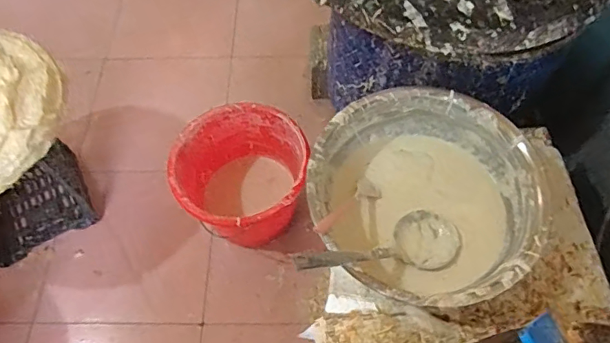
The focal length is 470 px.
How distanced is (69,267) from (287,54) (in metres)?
1.047

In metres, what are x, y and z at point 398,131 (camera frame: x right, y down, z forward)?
(0.184, -0.078, 0.921)

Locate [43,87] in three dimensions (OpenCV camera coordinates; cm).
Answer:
(-59.8, -19.3, 106.8)

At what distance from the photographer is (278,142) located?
145.1 centimetres

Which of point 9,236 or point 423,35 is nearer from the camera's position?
point 423,35

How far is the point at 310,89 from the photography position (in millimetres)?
1718

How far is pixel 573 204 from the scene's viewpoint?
0.888m

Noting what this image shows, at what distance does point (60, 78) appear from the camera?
1.131 metres

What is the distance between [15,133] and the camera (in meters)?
1.018

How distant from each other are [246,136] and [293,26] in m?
0.588

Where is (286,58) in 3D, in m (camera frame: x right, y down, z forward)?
(-0.070, -0.432, 1.783)

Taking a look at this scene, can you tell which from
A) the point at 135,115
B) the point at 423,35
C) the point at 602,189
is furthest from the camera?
the point at 135,115

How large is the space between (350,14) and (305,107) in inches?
36.43

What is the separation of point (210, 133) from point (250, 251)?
37.9cm

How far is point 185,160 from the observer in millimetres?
1370

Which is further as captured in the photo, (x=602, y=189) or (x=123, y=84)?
(x=123, y=84)

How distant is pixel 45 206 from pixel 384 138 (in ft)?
3.848

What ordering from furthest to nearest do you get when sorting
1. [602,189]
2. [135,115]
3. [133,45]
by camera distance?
[133,45] → [135,115] → [602,189]

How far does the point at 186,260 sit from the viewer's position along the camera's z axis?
1.424 metres

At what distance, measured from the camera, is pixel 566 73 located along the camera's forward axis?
108.4cm

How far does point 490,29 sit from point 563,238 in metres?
0.393

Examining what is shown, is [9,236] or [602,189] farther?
[9,236]

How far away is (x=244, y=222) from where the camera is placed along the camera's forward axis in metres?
1.147
